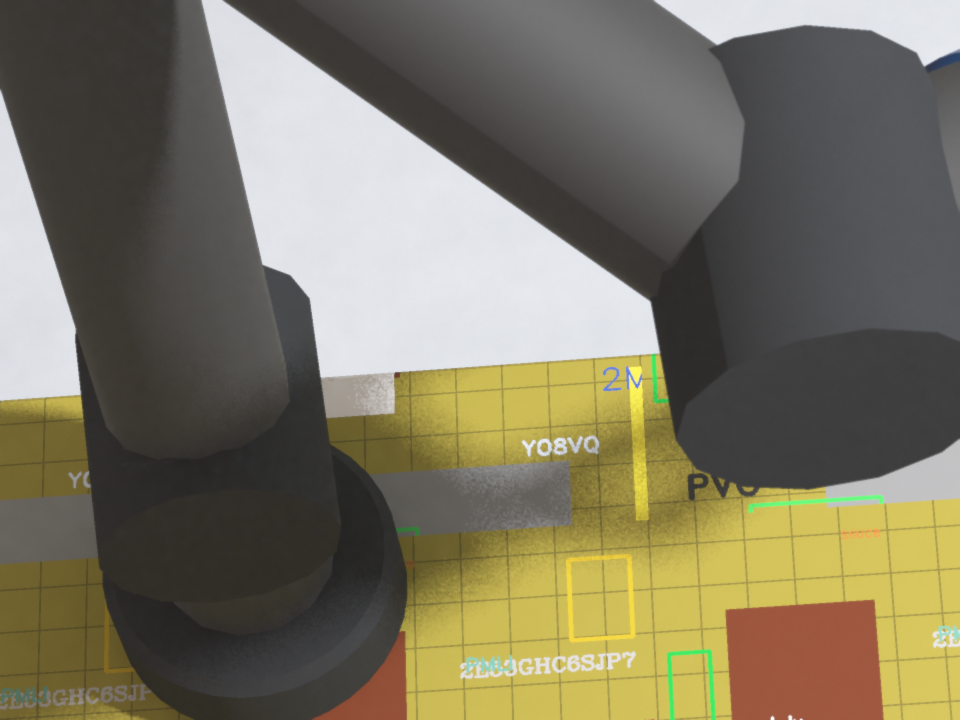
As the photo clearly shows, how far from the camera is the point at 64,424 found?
59.07 inches

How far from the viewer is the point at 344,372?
2.524 m

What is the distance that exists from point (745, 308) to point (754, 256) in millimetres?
13

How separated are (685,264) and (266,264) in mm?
1583

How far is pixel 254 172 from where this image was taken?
102.18 inches

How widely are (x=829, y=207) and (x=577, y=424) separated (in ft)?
1.664

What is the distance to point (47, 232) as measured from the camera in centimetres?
122.2

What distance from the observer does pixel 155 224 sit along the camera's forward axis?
118.8 centimetres

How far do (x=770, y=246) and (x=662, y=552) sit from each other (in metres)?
0.487

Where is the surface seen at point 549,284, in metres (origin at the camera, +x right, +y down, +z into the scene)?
(0.041, -0.044, 2.538)

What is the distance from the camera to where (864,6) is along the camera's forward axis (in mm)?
2608

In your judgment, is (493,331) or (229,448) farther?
(493,331)

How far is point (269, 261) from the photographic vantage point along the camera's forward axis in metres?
2.565

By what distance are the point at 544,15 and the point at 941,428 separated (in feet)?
0.438

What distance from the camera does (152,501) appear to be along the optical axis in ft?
4.280

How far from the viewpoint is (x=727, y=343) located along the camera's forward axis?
0.972 m

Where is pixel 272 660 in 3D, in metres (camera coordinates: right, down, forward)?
(-0.067, 0.098, 1.411)

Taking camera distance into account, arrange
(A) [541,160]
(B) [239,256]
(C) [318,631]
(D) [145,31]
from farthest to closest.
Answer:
(C) [318,631] > (B) [239,256] > (D) [145,31] > (A) [541,160]

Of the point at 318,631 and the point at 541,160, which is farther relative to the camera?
the point at 318,631

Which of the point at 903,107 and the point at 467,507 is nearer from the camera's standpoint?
the point at 903,107

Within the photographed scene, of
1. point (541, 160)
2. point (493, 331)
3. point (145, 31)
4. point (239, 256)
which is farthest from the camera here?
point (493, 331)

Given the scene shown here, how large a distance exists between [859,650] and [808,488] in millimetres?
411

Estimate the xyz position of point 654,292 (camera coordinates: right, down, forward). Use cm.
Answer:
(4.0, -1.6, 100.5)
